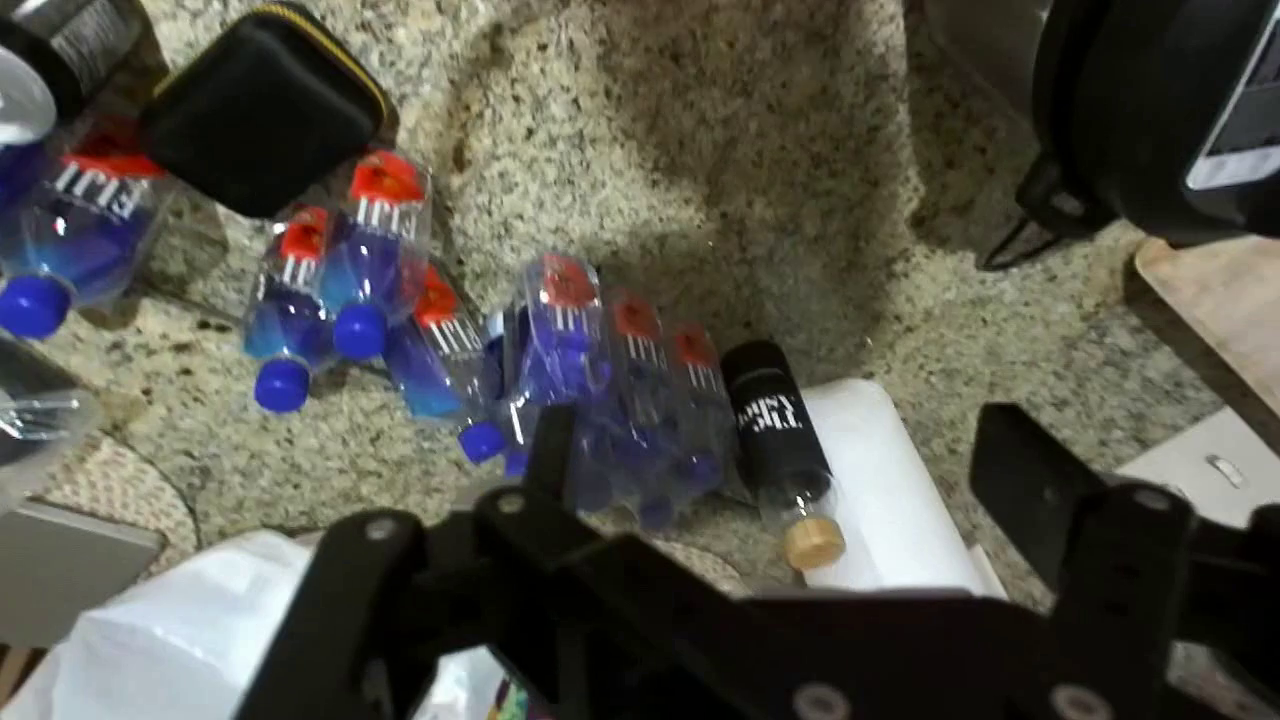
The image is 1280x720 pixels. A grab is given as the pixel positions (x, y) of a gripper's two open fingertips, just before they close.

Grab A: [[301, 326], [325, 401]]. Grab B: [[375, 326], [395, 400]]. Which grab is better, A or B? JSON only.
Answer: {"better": "A", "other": "finger_hits_object"}

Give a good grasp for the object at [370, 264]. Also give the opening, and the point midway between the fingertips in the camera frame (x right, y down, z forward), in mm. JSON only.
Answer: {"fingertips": [[313, 301], [393, 341]], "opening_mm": 54, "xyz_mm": [-179, -25, 452]}

